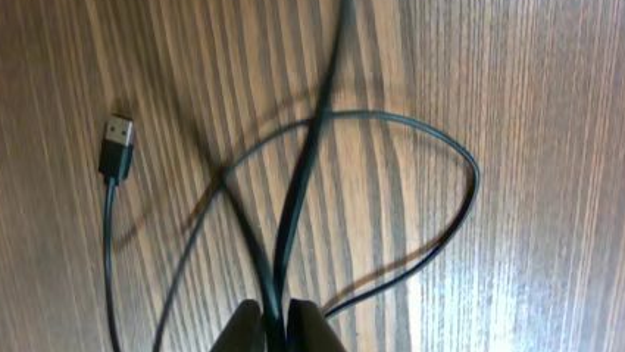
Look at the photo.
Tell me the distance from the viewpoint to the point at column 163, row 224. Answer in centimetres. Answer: 23.9 cm
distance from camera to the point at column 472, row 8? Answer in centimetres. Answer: 22.9 cm
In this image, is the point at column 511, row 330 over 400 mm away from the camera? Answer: no
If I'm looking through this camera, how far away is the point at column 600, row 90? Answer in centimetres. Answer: 25.4 cm
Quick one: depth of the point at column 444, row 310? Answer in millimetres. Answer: 283 mm
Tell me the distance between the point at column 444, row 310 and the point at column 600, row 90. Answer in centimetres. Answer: 14.5 cm
